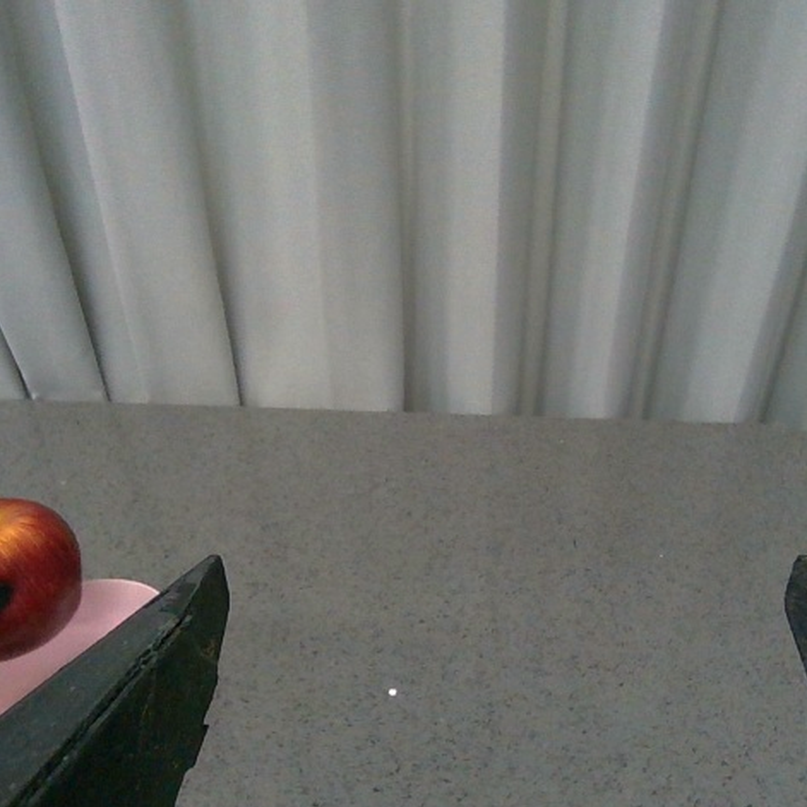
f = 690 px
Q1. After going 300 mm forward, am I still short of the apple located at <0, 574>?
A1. no

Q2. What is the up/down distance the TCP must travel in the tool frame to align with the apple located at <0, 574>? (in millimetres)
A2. down by 133 mm

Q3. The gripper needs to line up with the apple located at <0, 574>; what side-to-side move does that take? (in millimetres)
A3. left by 195 mm

